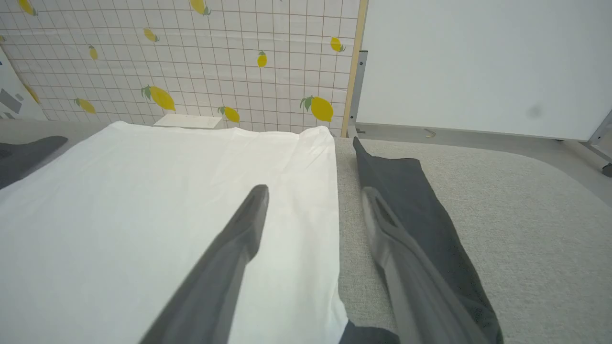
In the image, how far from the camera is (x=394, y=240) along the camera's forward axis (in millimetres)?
76

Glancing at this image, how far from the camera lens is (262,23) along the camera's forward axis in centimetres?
69.1

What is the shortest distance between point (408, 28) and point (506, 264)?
2.882 feet

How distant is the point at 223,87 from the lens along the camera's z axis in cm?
82.1

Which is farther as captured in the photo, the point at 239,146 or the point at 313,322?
the point at 239,146

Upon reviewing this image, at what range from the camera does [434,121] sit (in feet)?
3.348

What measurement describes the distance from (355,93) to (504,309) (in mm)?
902

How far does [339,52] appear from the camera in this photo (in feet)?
2.367

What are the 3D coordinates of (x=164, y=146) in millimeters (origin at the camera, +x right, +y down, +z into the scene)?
(-193, -34, 318)

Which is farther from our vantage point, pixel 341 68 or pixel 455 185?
pixel 341 68

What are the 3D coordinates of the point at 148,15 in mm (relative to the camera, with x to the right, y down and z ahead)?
(-483, -480, 695)

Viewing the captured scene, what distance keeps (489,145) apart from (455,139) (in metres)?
0.149

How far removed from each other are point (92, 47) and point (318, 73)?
30.56 inches

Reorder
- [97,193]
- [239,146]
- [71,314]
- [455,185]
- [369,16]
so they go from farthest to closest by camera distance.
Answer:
[369,16] → [239,146] → [455,185] → [97,193] → [71,314]

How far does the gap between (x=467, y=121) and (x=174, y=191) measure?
3.819 ft

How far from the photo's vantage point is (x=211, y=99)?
850 millimetres

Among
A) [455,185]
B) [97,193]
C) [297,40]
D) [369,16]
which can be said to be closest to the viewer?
[97,193]

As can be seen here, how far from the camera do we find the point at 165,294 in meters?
0.161

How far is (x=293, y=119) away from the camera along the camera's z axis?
0.873 metres

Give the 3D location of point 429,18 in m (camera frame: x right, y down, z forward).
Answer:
(0.429, -0.531, 0.795)

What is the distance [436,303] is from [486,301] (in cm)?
14.4

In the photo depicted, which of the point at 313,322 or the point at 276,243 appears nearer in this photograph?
the point at 313,322

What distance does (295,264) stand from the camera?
182 millimetres
